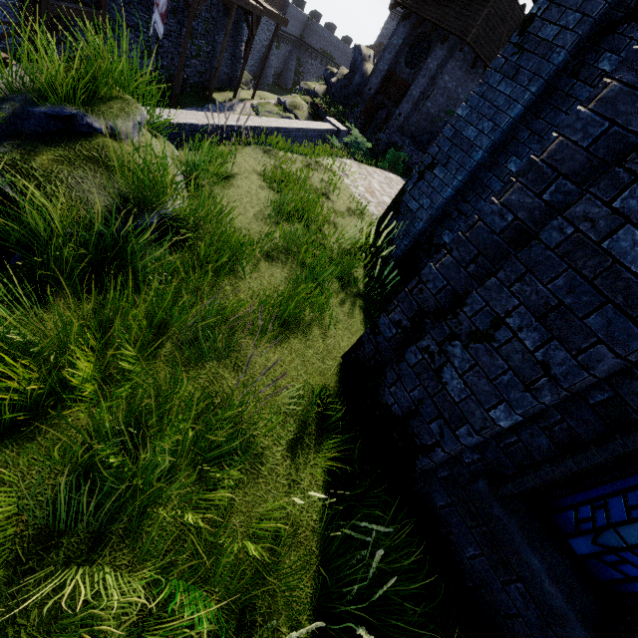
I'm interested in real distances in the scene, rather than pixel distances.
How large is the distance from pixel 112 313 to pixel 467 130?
615cm

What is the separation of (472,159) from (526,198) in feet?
12.1

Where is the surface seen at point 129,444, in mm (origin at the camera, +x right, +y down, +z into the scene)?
(-1273, 839, 2139)

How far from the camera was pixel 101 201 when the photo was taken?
10.9 feet

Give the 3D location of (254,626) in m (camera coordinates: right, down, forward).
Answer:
(-0.42, 2.00, 2.07)

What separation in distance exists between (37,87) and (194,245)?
232cm

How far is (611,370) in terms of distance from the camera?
202 cm

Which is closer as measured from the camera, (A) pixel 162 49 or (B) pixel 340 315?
(B) pixel 340 315

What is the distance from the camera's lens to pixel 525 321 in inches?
92.6

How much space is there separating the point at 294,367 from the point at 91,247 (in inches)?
93.7

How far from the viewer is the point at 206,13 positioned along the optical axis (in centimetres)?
2003

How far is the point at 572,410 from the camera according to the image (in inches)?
91.7

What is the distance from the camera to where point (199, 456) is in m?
2.52

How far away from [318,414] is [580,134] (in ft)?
10.5

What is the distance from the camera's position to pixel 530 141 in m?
5.04

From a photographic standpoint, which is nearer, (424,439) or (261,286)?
(424,439)

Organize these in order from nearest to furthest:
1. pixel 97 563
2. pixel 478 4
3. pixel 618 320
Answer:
pixel 97 563, pixel 618 320, pixel 478 4

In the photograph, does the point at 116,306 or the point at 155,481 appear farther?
the point at 116,306

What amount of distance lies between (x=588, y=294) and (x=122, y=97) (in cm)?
548

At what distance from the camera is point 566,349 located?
7.13ft

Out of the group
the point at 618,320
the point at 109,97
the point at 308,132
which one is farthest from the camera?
the point at 308,132

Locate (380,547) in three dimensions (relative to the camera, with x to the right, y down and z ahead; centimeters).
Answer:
(51, 191, 266)

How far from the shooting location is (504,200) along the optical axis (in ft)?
8.58
